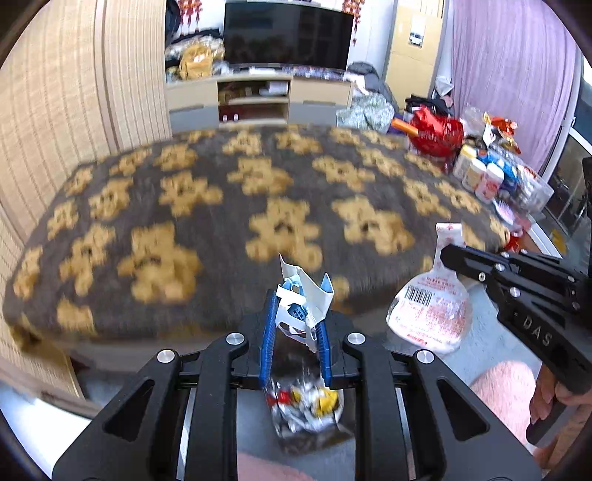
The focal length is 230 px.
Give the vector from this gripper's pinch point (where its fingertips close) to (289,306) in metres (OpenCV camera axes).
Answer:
(-0.003, -0.001, -0.022)

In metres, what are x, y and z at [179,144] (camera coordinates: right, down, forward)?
(-0.304, -0.244, 0.499)

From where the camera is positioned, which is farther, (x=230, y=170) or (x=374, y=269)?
(x=230, y=170)

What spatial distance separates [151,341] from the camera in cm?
21.9

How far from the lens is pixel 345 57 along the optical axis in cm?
153.0

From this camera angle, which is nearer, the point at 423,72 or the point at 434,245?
the point at 434,245

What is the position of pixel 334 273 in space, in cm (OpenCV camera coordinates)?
(4.6, 4.3, 27.0)

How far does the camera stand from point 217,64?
1.217 m

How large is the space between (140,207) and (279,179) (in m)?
0.254

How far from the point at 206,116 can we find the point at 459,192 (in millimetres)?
1565

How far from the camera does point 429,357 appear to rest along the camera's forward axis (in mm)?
62

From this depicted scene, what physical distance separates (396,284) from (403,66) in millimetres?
2111

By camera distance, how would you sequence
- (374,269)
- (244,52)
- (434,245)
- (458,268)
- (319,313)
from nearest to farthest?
1. (319,313)
2. (458,268)
3. (374,269)
4. (434,245)
5. (244,52)

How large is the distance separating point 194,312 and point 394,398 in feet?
0.731

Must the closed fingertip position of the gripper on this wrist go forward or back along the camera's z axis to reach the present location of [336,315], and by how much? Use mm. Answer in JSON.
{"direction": "back", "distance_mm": 37}

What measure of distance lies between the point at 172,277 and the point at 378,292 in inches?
10.36

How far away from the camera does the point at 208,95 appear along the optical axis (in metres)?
1.249

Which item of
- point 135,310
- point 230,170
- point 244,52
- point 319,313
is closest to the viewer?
point 319,313

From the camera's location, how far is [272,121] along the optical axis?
1.568m

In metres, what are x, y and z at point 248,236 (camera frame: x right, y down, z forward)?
(-0.065, -0.002, 0.299)

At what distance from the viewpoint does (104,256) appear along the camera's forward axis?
0.799 feet

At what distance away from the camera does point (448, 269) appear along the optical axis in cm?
13.9

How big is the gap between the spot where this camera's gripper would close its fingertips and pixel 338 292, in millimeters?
141

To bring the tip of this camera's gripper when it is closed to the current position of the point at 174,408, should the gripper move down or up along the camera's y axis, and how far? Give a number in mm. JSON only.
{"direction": "down", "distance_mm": 19}

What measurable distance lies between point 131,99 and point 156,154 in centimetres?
44.6

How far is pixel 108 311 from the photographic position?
0.635ft

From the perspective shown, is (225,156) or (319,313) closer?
(319,313)
